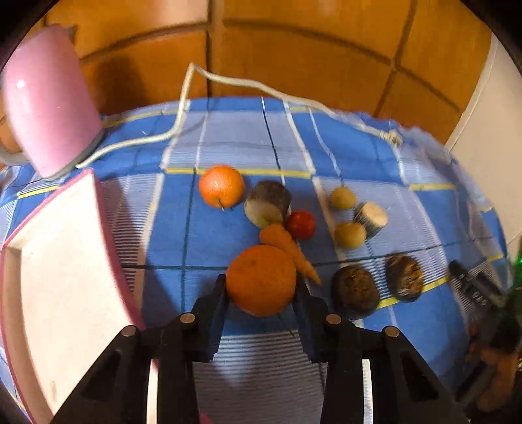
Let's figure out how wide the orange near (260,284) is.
1.5in
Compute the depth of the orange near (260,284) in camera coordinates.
3.9in
